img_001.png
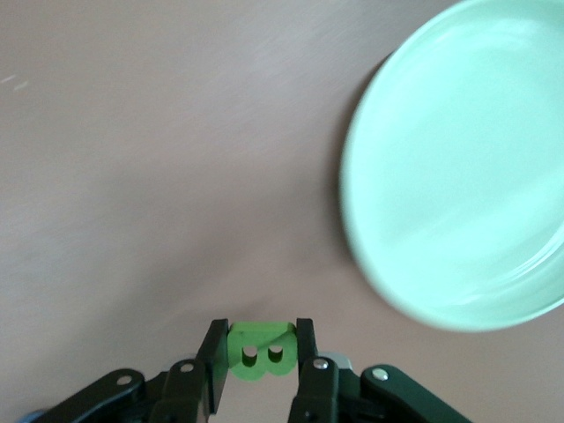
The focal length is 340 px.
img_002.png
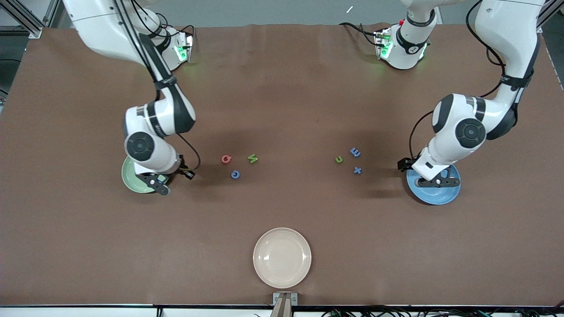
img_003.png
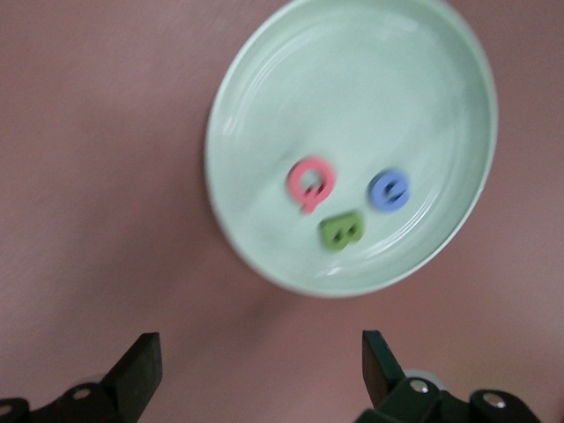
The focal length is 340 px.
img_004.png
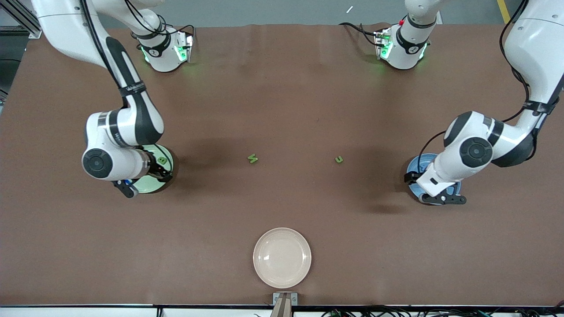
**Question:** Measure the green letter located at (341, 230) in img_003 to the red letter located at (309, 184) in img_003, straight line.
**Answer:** 0.042 m

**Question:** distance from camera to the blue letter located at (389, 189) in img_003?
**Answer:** 0.251 m

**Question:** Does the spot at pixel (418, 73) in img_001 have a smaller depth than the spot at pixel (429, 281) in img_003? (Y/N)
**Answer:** Y

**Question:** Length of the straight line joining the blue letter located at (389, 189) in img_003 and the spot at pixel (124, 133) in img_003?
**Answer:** 0.182 m

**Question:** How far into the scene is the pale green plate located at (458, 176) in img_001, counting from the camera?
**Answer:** 0.219 m

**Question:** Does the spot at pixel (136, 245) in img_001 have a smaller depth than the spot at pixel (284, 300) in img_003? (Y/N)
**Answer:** Y

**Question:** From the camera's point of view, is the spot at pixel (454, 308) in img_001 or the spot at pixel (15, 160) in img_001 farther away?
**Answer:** the spot at pixel (454, 308) in img_001

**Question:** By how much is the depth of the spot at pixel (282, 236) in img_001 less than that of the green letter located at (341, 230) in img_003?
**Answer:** 0.033 m

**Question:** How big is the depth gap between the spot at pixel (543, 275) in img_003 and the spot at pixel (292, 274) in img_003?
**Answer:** 0.094 m

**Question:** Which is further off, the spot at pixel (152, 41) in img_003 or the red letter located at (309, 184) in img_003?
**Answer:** the red letter located at (309, 184) in img_003

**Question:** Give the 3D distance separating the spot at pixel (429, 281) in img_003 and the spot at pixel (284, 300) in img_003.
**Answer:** 0.129 m

